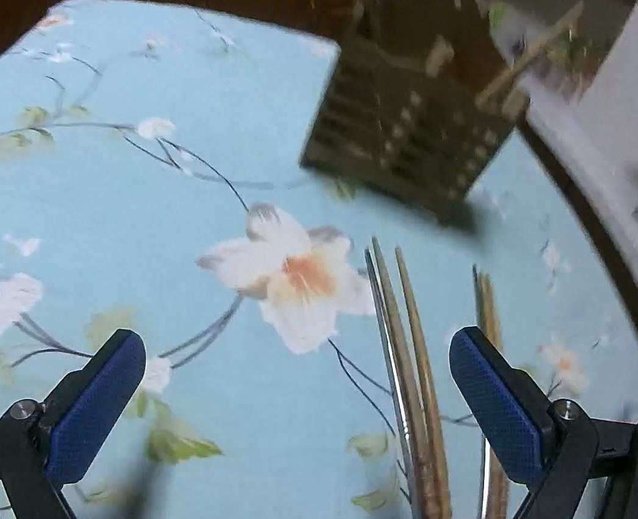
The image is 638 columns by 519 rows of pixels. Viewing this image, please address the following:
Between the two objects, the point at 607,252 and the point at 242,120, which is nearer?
the point at 242,120

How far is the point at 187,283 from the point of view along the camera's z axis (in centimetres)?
20.0

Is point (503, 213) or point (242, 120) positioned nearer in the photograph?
point (242, 120)

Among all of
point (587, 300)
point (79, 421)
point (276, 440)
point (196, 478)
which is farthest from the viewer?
point (587, 300)

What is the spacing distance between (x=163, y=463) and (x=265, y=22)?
1.28 meters

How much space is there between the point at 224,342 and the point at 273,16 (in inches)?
47.91

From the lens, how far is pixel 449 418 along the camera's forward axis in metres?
0.20

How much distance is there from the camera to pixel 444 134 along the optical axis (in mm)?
262

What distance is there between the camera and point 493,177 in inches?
16.73

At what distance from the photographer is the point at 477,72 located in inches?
10.67

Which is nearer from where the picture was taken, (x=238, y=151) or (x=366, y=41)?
(x=366, y=41)

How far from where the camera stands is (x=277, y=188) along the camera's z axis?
0.899ft

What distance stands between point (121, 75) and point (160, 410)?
12.16 inches

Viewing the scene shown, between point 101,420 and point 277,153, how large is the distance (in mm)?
257

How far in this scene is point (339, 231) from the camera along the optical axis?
269mm

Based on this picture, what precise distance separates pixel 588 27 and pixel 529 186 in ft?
3.45

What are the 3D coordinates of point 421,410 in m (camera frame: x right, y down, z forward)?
(0.061, 0.089, 0.203)

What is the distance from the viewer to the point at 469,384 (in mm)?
102

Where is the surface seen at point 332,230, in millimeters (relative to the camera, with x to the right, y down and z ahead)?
(10, -20, 267)

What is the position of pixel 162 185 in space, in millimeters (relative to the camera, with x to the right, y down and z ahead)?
(-106, -49, 235)

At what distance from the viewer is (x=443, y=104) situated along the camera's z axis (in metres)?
0.24

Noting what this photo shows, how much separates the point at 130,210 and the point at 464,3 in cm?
29.6

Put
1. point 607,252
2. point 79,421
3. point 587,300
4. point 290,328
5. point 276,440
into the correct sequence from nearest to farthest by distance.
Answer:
point 79,421, point 276,440, point 290,328, point 587,300, point 607,252
